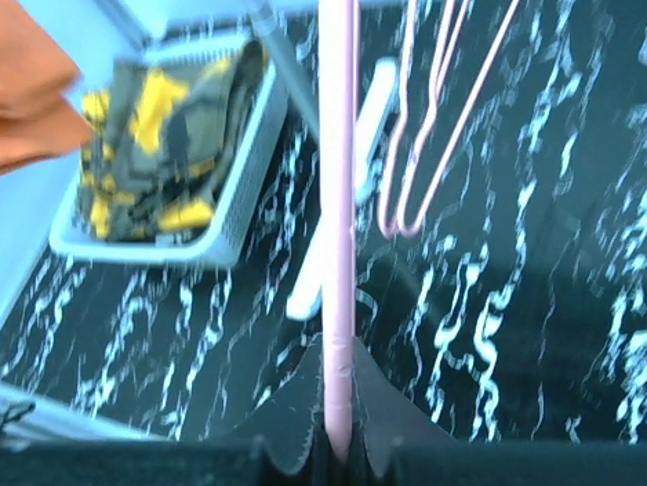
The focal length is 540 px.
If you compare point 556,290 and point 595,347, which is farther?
point 556,290

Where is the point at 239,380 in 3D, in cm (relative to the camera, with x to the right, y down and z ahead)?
(-9.6, 15.7, 61.4)

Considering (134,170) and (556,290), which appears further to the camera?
(134,170)

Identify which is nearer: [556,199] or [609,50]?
[556,199]

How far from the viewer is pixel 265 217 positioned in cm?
72.5

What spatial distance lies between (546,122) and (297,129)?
33.8 centimetres

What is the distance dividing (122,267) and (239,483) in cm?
79.5

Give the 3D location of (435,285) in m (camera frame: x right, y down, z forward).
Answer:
(0.121, 0.046, 0.580)

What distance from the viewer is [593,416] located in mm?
457

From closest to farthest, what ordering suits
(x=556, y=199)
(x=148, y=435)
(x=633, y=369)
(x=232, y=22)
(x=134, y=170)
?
(x=633, y=369), (x=556, y=199), (x=148, y=435), (x=134, y=170), (x=232, y=22)

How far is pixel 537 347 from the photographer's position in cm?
50.6

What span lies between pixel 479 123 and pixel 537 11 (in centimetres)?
19.3

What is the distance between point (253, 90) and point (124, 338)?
0.362 m

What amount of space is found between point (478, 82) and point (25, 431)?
0.739 m

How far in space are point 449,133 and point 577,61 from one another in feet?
0.576

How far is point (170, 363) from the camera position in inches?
26.23

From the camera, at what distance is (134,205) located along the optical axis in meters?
0.681

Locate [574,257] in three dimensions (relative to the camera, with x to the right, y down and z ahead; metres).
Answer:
(0.254, 0.015, 0.536)

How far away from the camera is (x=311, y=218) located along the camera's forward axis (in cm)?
69.2

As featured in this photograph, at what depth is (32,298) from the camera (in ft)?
2.719

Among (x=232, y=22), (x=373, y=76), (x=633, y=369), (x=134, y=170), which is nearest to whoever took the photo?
(x=633, y=369)

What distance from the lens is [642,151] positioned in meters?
0.564

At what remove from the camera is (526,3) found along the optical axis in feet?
2.413
